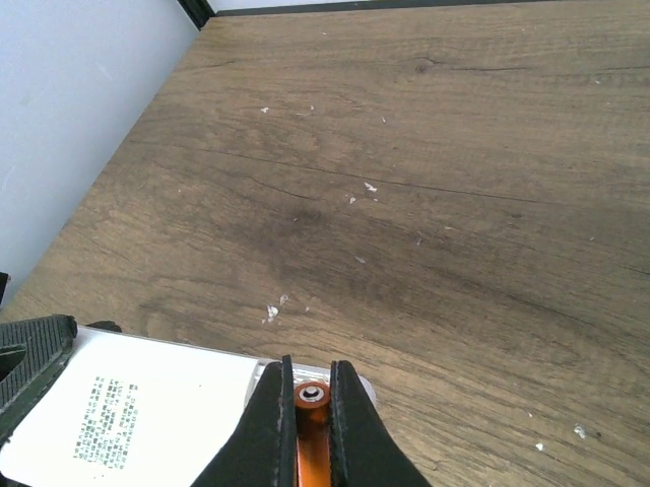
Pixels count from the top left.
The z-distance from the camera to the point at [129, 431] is 12.3 centimetres.
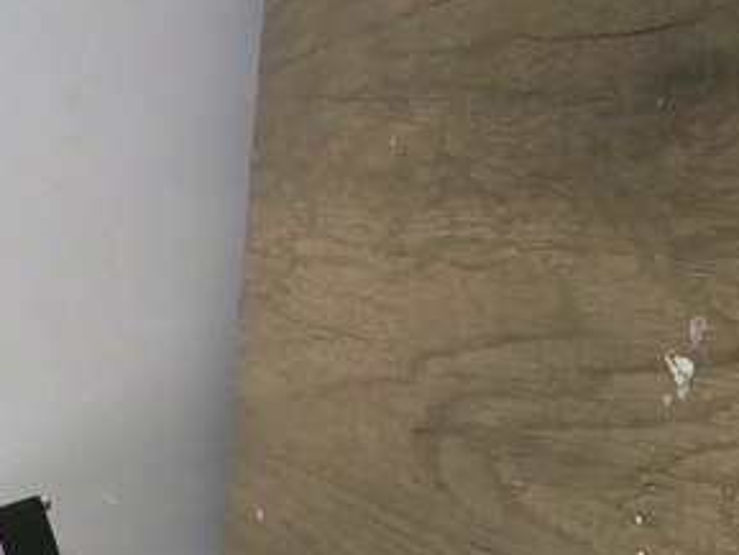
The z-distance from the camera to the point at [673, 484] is 31.9 centimetres.
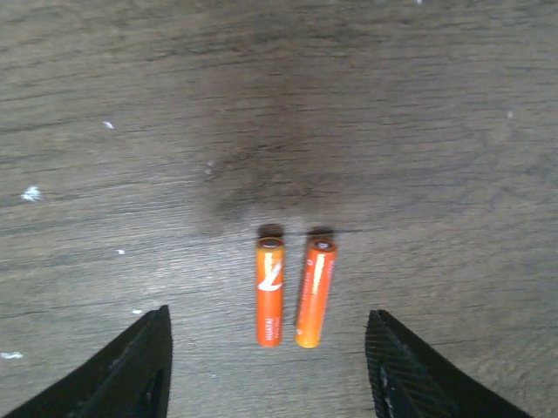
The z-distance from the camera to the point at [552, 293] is 13.7 centimetres.
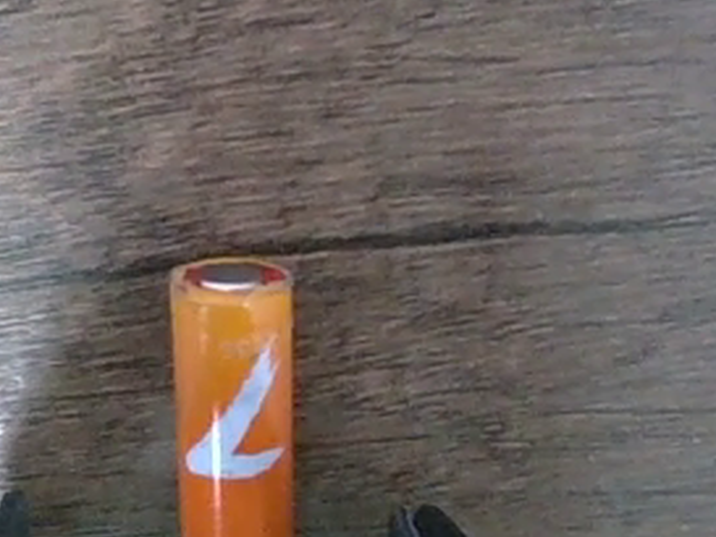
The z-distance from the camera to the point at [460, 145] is 9.0 centimetres.
